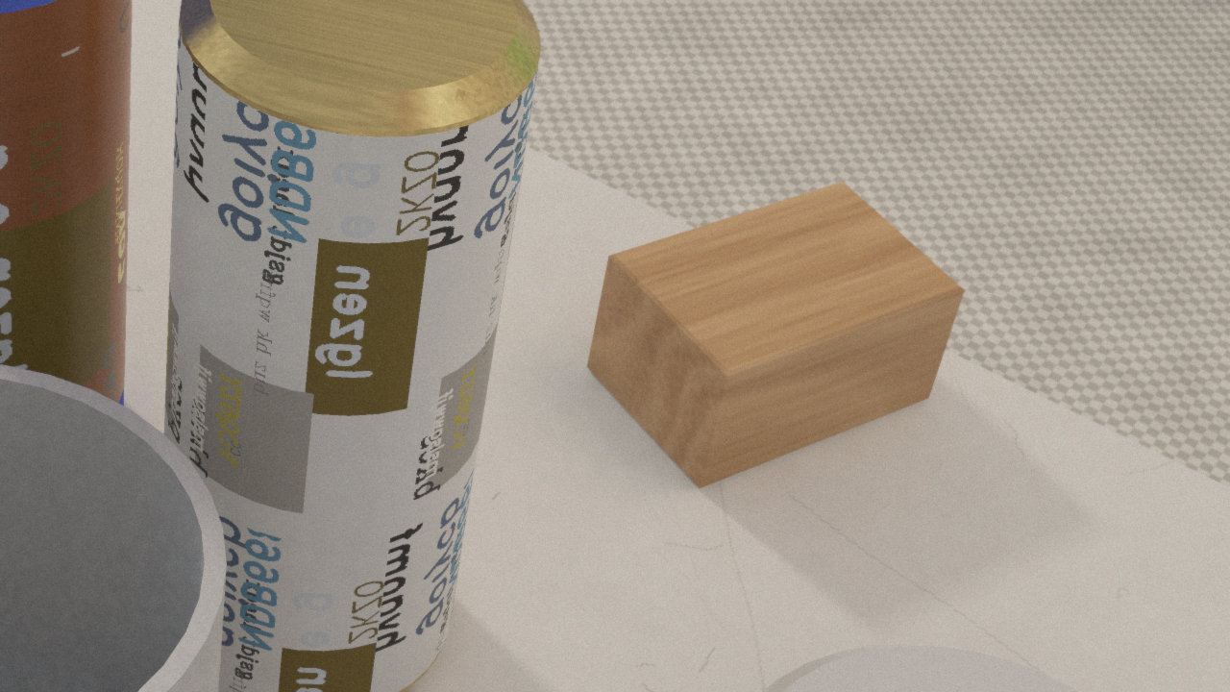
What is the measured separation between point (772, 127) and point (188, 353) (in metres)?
1.465

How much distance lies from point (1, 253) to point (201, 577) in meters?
0.088

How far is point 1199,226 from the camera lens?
1.782 meters

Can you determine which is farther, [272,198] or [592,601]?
[592,601]

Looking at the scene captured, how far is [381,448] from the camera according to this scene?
13.91 inches

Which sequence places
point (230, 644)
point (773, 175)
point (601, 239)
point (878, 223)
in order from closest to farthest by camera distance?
point (230, 644) → point (878, 223) → point (601, 239) → point (773, 175)

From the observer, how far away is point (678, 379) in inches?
17.78

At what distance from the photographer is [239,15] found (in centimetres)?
32.1

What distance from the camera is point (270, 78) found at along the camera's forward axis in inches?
12.31

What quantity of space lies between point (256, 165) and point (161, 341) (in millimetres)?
155

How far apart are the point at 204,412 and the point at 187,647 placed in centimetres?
6.5

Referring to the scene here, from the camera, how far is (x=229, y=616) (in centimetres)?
38.0

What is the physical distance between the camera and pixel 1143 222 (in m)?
1.774

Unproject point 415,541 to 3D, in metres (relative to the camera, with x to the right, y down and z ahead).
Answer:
(-0.033, 0.032, 0.373)

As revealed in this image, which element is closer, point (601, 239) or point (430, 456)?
point (430, 456)

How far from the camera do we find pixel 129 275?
48.0 centimetres

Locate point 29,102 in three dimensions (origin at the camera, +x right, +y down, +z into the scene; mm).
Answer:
(-93, -39, 360)
